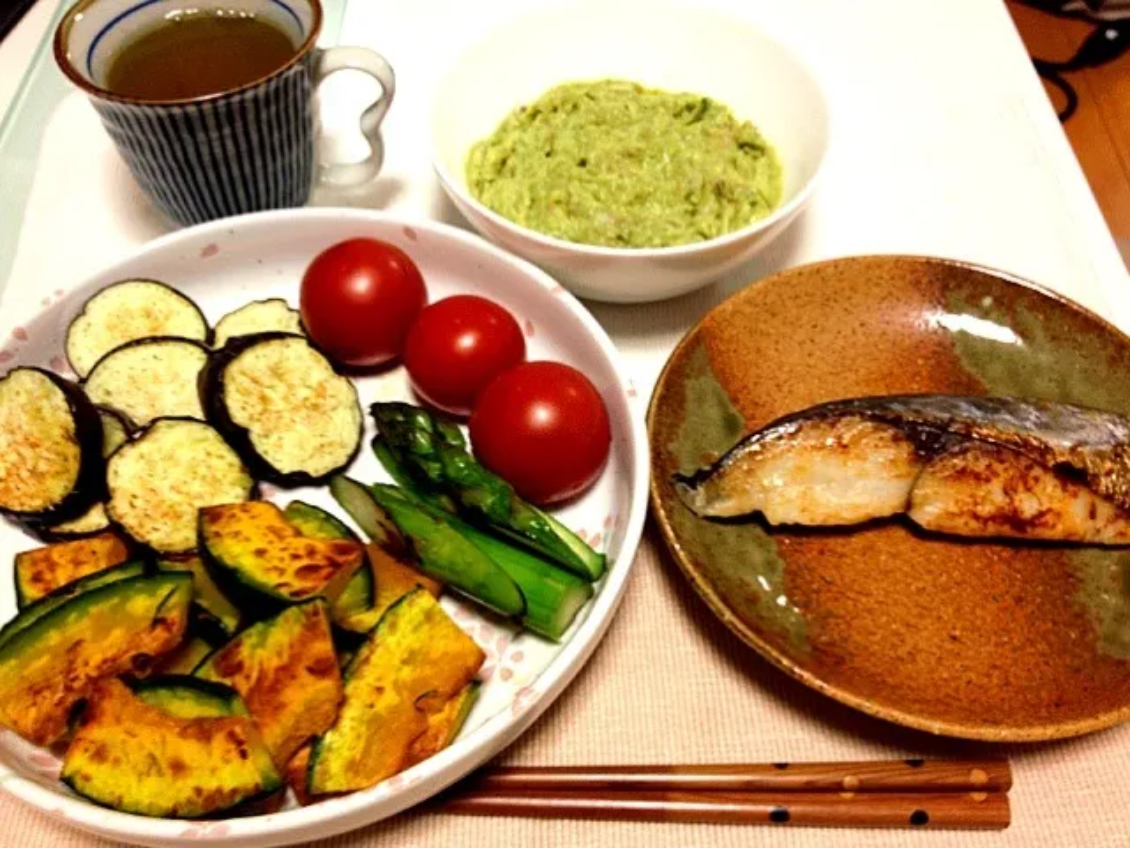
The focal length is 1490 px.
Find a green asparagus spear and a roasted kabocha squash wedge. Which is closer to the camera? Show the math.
Green asparagus spear: pixel (477, 486), depth: about 43.2 cm
Roasted kabocha squash wedge: pixel (165, 757), depth: about 36.9 cm
Depths: 36.9 < 43.2
Closer: roasted kabocha squash wedge
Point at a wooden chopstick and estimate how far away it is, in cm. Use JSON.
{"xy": [753, 792], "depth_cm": 40.0}
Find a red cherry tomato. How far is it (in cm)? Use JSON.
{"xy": [542, 430], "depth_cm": 43.1}
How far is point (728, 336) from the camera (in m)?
0.474
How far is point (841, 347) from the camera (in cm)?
48.7
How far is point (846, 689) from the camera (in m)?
0.396
